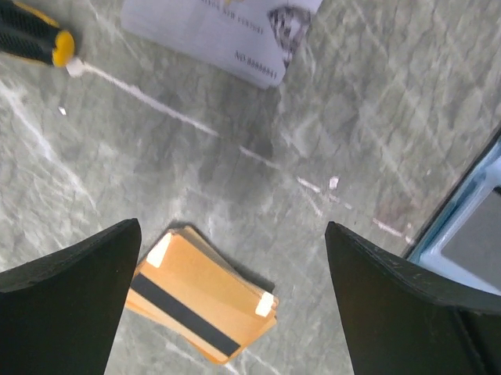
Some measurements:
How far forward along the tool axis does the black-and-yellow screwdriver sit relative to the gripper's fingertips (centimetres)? About 7.2cm.
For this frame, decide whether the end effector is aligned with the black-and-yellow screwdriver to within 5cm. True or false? False.
